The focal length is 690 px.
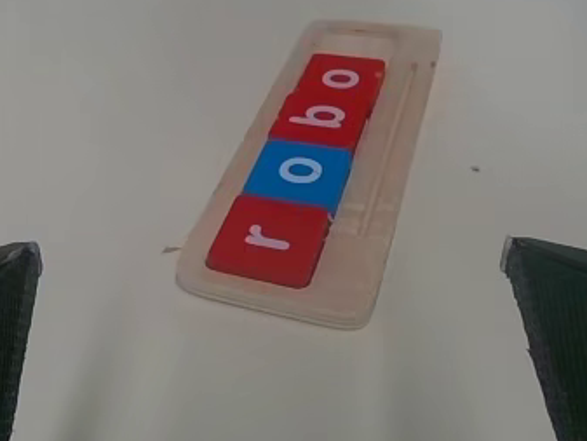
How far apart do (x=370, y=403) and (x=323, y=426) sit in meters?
0.016

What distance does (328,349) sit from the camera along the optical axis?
220mm

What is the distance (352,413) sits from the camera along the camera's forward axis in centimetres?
20.4

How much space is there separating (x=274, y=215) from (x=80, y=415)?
0.095 m

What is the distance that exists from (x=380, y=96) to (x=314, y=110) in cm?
3.6

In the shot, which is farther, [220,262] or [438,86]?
[438,86]

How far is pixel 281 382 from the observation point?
0.211 metres

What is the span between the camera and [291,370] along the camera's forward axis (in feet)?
0.702

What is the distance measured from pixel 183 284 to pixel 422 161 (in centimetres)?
11.2

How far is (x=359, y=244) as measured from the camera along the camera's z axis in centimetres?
24.6

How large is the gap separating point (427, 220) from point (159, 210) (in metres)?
0.101

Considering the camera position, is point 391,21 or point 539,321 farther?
point 391,21

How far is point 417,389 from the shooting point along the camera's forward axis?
0.210 metres

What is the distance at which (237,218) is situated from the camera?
24.7cm

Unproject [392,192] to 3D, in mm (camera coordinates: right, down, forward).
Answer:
(36, -11, 265)

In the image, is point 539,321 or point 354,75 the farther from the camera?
point 354,75

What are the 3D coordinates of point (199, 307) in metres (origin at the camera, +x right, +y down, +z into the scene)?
(-0.032, 0.029, 0.231)

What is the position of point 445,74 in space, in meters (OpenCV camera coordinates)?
(0.070, -0.069, 0.331)

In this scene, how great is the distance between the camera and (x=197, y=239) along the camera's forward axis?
252 millimetres

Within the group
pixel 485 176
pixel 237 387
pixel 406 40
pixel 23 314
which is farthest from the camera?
pixel 406 40

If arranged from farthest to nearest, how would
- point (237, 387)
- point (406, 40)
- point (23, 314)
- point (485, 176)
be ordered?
point (406, 40) > point (485, 176) > point (237, 387) > point (23, 314)

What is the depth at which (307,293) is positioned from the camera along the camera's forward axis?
232 millimetres

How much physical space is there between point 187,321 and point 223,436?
0.044 m
